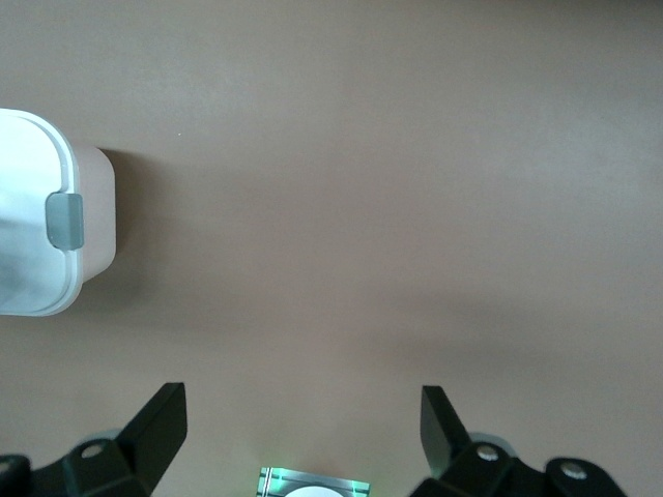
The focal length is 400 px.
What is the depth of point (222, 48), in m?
0.557
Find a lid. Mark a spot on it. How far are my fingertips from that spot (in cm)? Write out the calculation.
Where the fingertips would meet: pixel (307, 396), depth ≈ 16.4 cm
Lid: pixel (39, 197), depth ≈ 44.3 cm
Forward = object depth − fingertip depth = 44.3 − 16.4 = 27.9 cm
Right of the fingertips ≈ -31.8 cm
Down from the fingertips ≈ -11.9 cm
Total distance = √(forward² + right² + down²) = √(27.9² + (-31.8)² + (-11.9)²) = 43.9 cm
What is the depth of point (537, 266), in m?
0.623
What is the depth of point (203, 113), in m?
0.575
